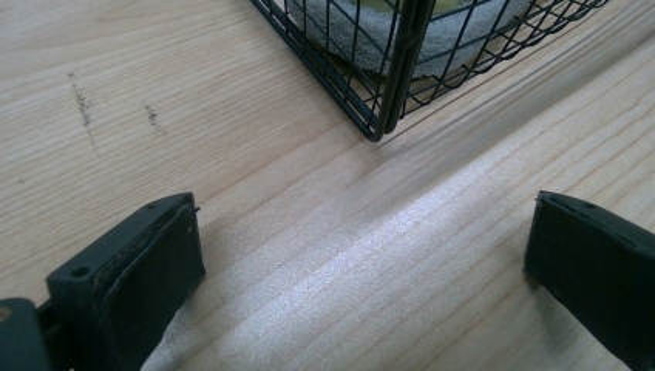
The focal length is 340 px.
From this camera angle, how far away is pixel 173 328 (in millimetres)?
90

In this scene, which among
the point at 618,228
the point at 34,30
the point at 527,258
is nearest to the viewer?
the point at 618,228

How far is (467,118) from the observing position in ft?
0.398

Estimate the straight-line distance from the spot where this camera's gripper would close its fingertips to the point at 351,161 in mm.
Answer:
16

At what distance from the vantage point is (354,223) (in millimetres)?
104

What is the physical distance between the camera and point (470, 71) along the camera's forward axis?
0.122 meters

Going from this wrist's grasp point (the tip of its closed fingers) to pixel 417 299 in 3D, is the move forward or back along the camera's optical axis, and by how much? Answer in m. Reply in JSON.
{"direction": "back", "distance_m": 0.020}

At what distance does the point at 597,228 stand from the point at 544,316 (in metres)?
0.036

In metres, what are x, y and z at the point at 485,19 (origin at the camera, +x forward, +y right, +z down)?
(0.111, 0.053, -0.056)

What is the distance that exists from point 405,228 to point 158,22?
0.447ft

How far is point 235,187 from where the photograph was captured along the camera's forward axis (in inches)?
4.31

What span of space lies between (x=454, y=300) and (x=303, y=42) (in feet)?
0.345

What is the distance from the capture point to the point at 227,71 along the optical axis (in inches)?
5.22

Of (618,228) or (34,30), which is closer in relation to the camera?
(618,228)

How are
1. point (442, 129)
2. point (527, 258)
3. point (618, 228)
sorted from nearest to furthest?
point (618, 228) → point (527, 258) → point (442, 129)

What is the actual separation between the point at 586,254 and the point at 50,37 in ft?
0.660

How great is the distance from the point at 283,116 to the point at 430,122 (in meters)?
0.053

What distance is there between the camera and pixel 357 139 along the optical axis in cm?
11.8

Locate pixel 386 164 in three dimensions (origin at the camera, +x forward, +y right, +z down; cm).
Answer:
(11.3, 2.0, -0.7)

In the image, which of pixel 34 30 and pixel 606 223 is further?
pixel 34 30

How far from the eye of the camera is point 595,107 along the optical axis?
0.123 metres

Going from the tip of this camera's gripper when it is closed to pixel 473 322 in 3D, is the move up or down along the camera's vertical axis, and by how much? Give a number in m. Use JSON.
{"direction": "down", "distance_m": 0.030}

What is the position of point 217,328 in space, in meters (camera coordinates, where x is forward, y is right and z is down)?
(0.090, -0.030, 0.039)

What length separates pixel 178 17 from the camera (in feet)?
0.482

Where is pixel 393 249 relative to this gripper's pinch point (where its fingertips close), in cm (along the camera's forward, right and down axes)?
(-1.4, 1.0, 1.2)

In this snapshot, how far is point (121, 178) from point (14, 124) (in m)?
0.050
